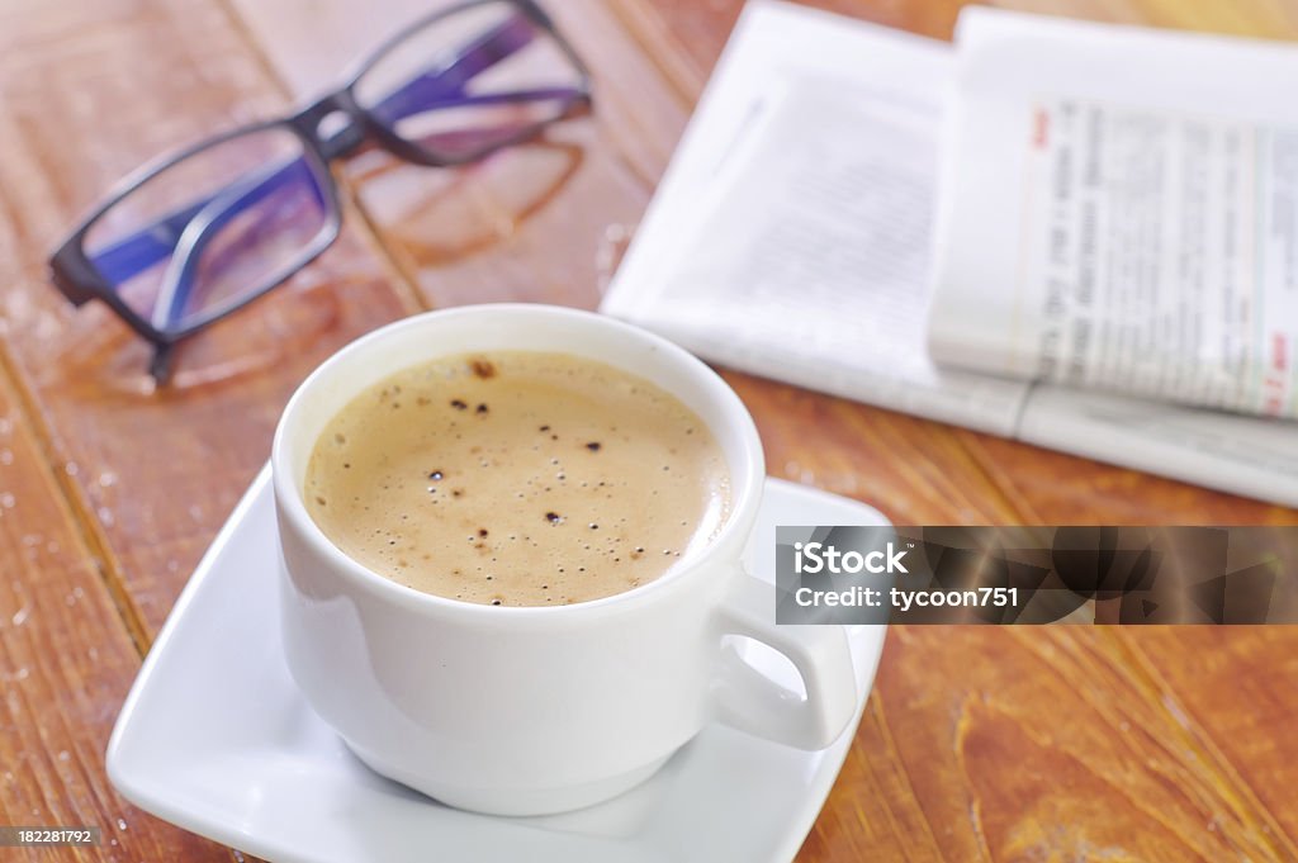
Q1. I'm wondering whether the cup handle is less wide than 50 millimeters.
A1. yes

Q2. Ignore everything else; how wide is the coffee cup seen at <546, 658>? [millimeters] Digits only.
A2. 90

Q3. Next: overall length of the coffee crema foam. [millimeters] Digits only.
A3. 80

